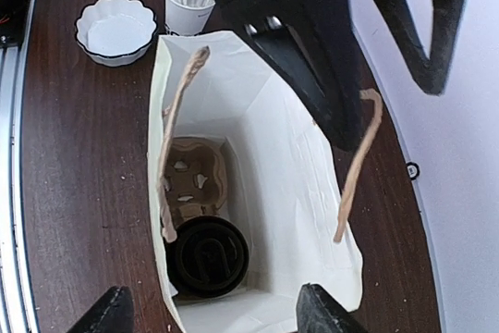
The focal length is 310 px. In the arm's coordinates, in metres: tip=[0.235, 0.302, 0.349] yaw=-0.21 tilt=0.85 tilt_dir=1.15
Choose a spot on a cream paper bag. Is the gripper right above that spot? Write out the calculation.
Cream paper bag: pixel (284, 198)
Where the gripper would land: (157, 274)
Error right in the picture ≈ 0.115 m
Error up in the picture ≈ 0.078 m
Picture right, in the arm's axes = (cos(yaw), sin(yaw)) = (cos(-0.21), sin(-0.21)) = (0.978, -0.208)
Picture up, in the arm's axes = (-sin(yaw), cos(yaw)) = (0.208, 0.978)
Move = error right × picture right + error up × picture up = 0.115 × (0.978, -0.208) + 0.078 × (0.208, 0.978) = (0.129, 0.052) m
New position = tip + move = (0.235, 0.302) + (0.129, 0.052) = (0.364, 0.354) m
Length of the move = √(0.129² + 0.052²) = 0.139 m
Lined up (within 0.02 m)? 0.139 ≥ 0.02, so no
